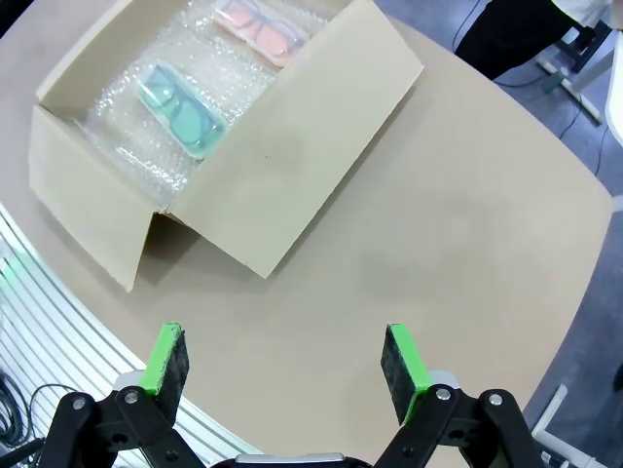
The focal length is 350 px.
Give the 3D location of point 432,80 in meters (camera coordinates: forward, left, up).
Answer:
(0.440, -0.169, 0.224)

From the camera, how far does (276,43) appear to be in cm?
41.1

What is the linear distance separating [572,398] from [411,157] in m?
1.53

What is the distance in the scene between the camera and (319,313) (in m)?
0.39

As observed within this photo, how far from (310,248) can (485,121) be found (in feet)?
0.99

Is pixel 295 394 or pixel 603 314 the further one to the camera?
pixel 603 314

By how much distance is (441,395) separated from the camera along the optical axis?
0.09 m

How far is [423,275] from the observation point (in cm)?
40.0

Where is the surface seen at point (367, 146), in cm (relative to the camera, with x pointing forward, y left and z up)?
(42.2, -6.8, 11.6)

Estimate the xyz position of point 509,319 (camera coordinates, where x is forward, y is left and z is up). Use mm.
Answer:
(395, -252, -100)

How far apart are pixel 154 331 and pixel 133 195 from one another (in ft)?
0.58

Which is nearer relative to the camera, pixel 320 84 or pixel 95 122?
pixel 320 84

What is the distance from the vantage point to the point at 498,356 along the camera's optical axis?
1.272 feet

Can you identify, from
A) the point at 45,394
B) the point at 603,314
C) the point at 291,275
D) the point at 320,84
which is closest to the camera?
the point at 320,84

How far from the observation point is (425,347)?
0.39m

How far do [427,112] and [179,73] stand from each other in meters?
0.34

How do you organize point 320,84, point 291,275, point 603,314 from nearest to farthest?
point 320,84
point 291,275
point 603,314

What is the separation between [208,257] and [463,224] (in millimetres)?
311

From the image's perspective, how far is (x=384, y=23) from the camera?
371 millimetres

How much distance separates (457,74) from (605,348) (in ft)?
5.24

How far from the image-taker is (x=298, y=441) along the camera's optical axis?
372 millimetres

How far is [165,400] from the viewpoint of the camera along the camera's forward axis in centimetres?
10.0

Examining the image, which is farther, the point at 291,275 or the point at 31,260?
the point at 31,260
